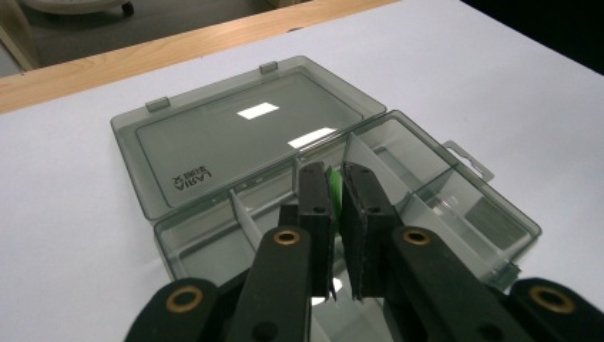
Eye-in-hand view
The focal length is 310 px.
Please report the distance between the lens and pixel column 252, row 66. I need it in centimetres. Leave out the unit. 33.9
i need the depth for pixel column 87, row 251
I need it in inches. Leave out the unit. 8.0
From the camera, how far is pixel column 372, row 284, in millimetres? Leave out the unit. 65
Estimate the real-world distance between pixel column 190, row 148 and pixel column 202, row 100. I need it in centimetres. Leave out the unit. 6.1
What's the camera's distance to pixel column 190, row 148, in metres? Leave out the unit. 0.254
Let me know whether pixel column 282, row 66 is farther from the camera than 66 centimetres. No
